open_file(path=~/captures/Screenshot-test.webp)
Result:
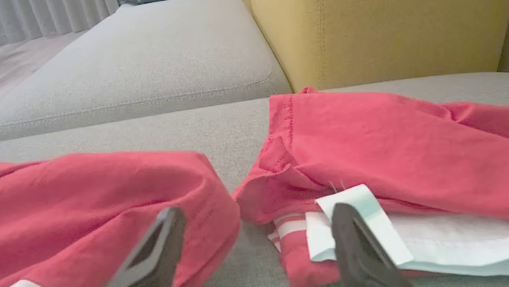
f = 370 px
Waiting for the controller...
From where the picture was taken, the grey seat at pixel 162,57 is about 71.9 cm away.
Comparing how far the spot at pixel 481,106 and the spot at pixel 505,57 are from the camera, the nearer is the spot at pixel 481,106.
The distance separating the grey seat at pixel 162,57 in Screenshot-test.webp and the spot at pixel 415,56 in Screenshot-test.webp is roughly 44.1 cm.
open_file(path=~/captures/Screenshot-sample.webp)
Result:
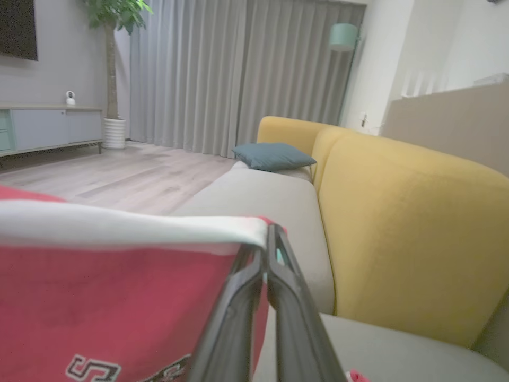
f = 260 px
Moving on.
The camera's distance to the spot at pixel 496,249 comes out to 47.2 cm.
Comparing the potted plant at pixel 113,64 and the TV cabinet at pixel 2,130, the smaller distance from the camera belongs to the TV cabinet.
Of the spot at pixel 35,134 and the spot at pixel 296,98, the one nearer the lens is the spot at pixel 35,134.
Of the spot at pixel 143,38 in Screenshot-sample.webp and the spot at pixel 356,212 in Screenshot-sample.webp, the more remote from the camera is the spot at pixel 143,38 in Screenshot-sample.webp.
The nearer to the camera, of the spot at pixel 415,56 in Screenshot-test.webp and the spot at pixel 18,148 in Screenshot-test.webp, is the spot at pixel 18,148 in Screenshot-test.webp.
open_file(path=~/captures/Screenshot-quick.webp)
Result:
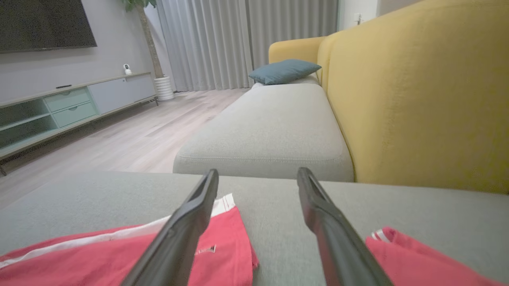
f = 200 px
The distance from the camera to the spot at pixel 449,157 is 38.5 cm.
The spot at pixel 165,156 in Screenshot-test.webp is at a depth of 18.7 cm.
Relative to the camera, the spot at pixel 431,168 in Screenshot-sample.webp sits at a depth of 51.4 cm.
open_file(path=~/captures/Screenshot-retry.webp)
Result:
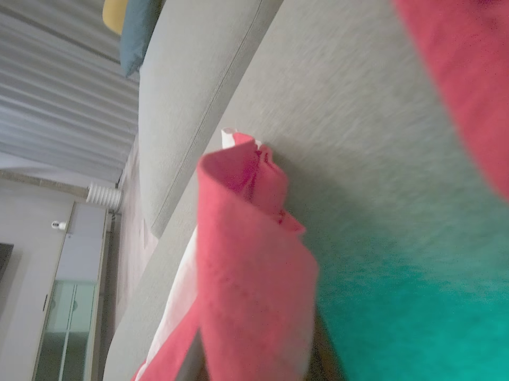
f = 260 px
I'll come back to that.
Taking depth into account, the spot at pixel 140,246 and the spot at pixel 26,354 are 116.7 cm apart.
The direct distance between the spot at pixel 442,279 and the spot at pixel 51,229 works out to 352.6 cm.
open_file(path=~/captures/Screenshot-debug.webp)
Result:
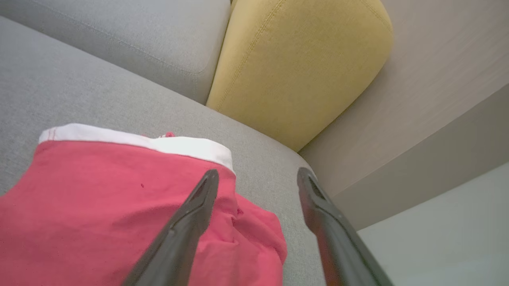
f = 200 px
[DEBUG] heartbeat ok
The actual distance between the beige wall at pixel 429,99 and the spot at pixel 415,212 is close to 33.7 cm.
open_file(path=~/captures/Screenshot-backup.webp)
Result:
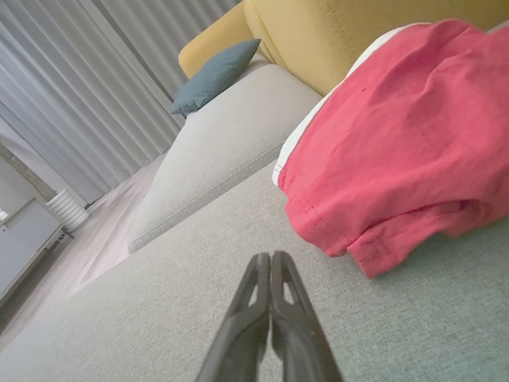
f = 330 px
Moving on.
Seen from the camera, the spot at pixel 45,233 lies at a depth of 288.3 cm.
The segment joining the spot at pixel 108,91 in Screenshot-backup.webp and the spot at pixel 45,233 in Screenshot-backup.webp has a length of 167.6 cm.
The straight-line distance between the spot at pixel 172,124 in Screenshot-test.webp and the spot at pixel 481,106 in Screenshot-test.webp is 28.1 cm.
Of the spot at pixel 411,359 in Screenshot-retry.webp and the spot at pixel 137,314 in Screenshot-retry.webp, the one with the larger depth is the spot at pixel 137,314 in Screenshot-retry.webp.
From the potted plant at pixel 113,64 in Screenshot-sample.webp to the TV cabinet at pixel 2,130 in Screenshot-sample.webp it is 171.7 cm.
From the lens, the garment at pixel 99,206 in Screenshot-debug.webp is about 12.6 cm away.
